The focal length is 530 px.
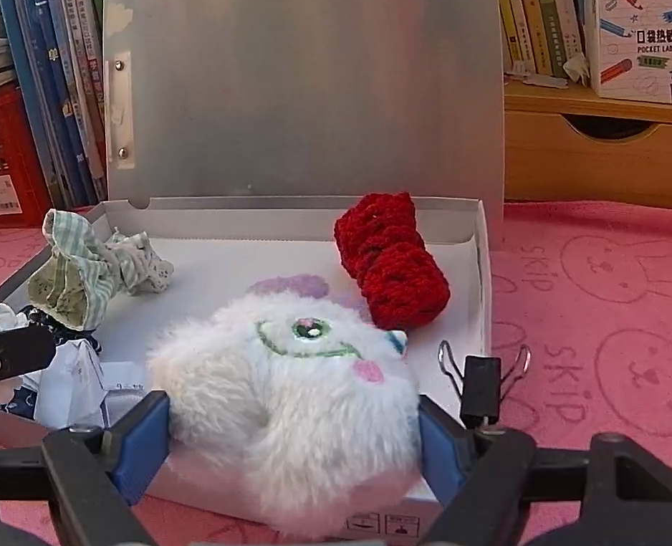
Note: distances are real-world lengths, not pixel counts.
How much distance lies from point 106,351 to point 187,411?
0.190 meters

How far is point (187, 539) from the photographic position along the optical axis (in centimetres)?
18.6

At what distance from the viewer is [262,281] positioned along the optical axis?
32.9 centimetres

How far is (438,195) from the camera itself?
35.7 centimetres

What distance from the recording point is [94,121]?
429 mm

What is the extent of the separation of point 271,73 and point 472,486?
350 mm

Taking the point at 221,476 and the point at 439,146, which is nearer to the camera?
the point at 221,476

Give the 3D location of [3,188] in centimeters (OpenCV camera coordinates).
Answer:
(-32.7, -8.5, 45.2)

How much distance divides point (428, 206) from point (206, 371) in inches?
9.62

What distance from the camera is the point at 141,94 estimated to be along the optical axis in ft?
1.282

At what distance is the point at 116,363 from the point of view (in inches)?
10.78

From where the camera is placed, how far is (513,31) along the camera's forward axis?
1.261 ft

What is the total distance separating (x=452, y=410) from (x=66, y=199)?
412 millimetres

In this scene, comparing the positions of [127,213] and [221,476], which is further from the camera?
[127,213]

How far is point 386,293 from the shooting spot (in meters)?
0.265

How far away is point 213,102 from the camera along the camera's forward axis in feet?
1.261

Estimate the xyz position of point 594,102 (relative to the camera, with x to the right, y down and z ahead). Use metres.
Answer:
(0.188, -0.122, 0.340)

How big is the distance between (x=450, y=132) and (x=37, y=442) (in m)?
0.304

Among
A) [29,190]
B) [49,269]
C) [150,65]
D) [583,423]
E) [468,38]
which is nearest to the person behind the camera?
[583,423]

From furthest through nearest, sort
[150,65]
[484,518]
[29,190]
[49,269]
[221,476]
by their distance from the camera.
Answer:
[29,190] → [150,65] → [49,269] → [221,476] → [484,518]

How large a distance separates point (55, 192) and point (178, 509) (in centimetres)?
37.6

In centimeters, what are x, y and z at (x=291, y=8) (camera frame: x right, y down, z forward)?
(-2.9, -19.0, 35.1)

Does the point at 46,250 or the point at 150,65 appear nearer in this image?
the point at 46,250
